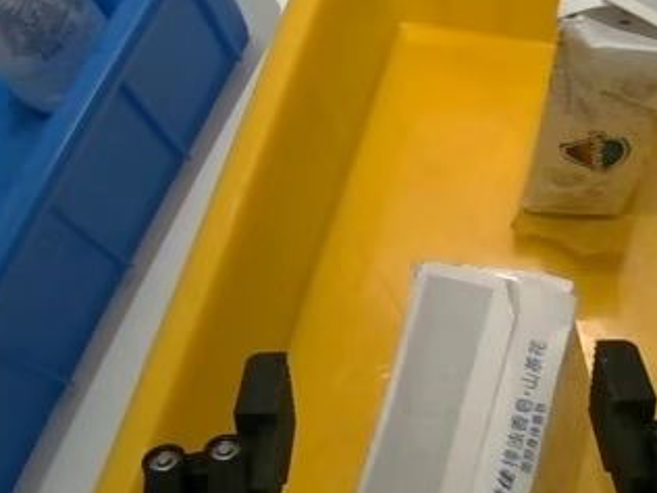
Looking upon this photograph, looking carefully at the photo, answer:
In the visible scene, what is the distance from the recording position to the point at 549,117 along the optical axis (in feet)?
0.74

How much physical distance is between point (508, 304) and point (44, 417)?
0.19 meters

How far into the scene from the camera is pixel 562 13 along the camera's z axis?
19.0cm

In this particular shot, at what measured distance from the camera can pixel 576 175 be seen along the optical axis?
0.25 m

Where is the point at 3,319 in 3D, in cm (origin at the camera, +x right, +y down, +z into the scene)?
(-9.8, 2.3, 25.8)

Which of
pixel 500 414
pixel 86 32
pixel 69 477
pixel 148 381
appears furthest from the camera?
pixel 86 32

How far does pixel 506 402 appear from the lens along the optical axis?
0.516 feet

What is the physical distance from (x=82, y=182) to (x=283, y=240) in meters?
0.07

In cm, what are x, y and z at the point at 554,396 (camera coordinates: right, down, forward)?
(4.5, 3.0, 15.9)

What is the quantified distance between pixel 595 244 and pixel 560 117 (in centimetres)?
6.9

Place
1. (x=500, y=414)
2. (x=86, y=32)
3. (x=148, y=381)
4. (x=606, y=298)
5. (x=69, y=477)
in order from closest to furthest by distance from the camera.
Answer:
1. (x=500, y=414)
2. (x=148, y=381)
3. (x=606, y=298)
4. (x=69, y=477)
5. (x=86, y=32)

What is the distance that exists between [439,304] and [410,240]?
122mm

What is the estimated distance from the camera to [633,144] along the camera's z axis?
0.734 ft

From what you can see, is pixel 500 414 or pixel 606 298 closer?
pixel 500 414

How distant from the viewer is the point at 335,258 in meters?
0.29

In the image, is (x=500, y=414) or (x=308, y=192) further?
(x=308, y=192)

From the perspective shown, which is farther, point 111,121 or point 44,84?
point 44,84

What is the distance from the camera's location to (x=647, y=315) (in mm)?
260

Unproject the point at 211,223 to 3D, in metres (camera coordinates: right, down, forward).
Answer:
(-0.032, -0.006, 0.232)

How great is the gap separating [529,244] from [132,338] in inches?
5.77

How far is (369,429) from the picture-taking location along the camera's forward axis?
266mm

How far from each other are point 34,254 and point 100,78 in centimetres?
5.8

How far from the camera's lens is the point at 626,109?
0.21m
